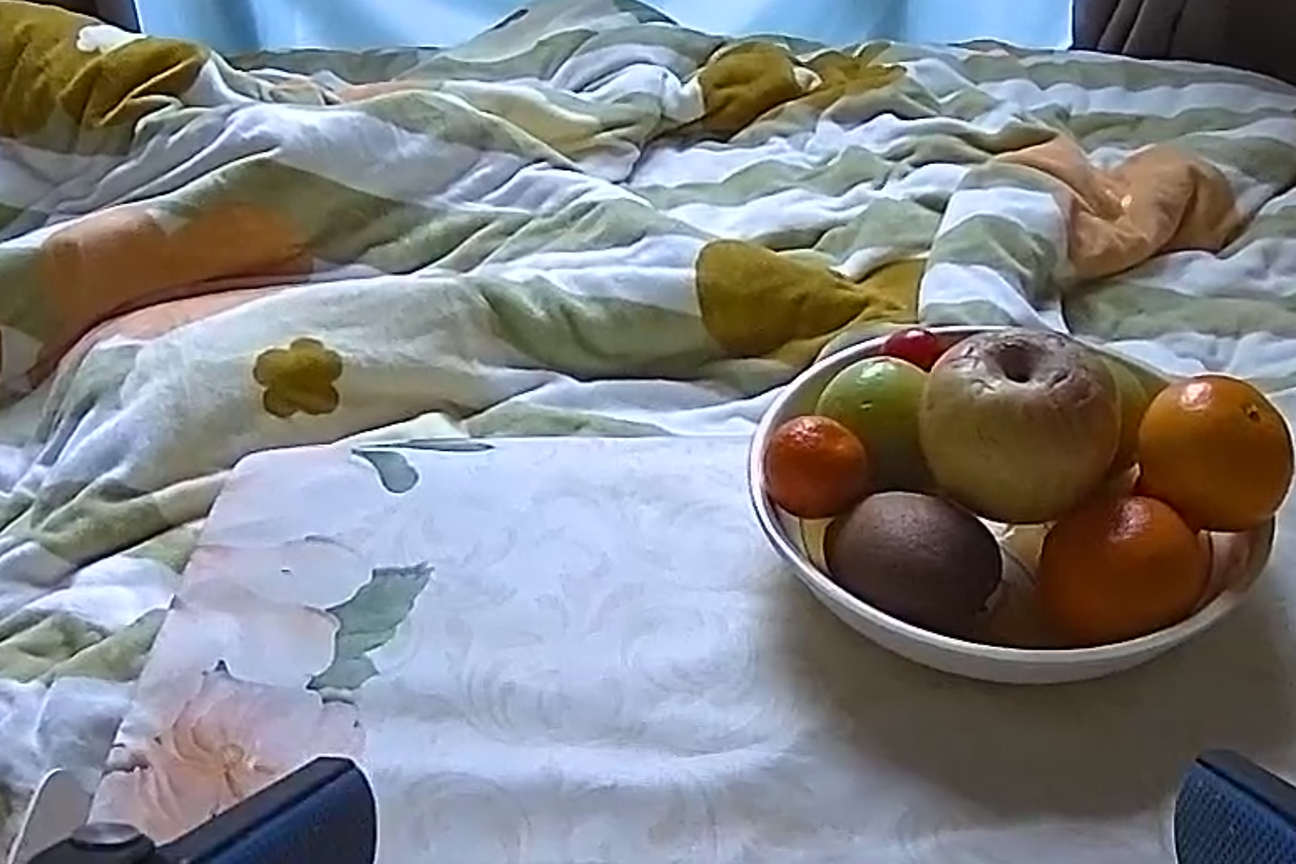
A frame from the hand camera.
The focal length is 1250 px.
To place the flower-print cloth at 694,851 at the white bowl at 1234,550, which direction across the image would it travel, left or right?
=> right
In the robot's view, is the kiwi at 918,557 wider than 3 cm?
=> Yes.
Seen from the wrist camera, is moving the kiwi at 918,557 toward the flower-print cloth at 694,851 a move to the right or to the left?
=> left
